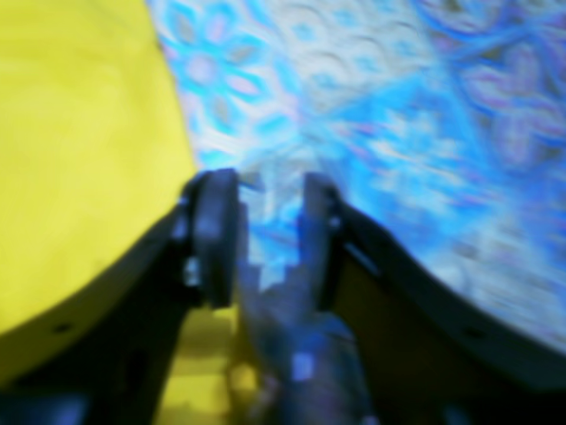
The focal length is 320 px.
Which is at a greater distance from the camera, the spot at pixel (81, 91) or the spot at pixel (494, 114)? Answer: The spot at pixel (494, 114).
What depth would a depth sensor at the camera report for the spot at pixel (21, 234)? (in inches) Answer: 5.0 in.
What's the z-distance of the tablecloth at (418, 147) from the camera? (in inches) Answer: 7.4 in.
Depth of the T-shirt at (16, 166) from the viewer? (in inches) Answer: 5.1 in.
